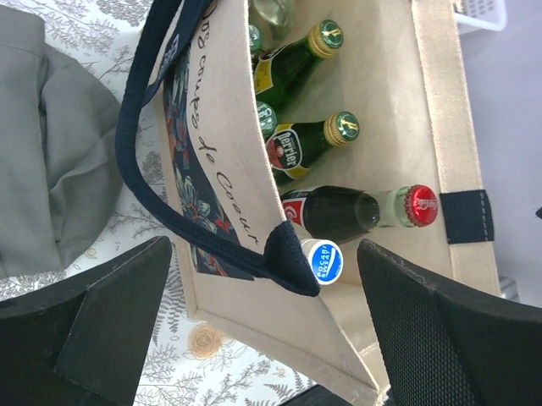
What's the depth to pixel (498,103)? Report lengths in centimeters. No need to be exact. Leave out the unit.
67
Pixel (369,205) or pixel (153,158), which one's closer?
pixel (369,205)
Which has the lower depth value, pixel (445,365) or pixel (495,180)?
pixel (445,365)
quick check: pixel (499,26) or pixel (214,121) closer to cam?
pixel (214,121)
Between pixel (498,103) and pixel (445,365), how far is it? Report lengths in centimeters. No need to be exact. Leave out the unit.
78
How much distance lies between pixel (499,26) and pixel (214,121), point to point? Report lengths in centimeters. No need to be exact. Leave out the unit.
67
